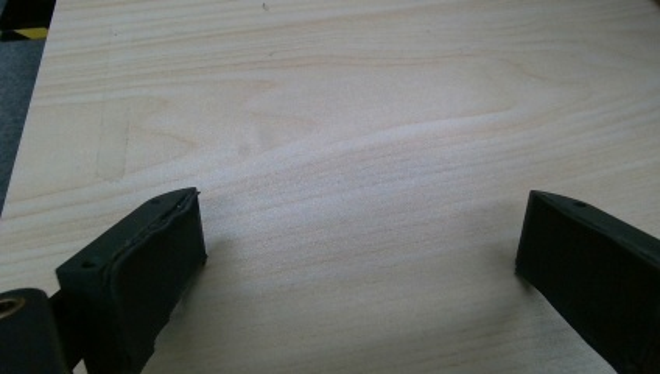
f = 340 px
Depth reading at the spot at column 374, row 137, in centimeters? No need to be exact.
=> 12
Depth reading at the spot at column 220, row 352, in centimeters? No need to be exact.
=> 9
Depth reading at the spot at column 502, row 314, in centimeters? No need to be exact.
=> 9
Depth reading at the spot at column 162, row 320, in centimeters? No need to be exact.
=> 7
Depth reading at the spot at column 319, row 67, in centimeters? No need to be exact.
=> 13
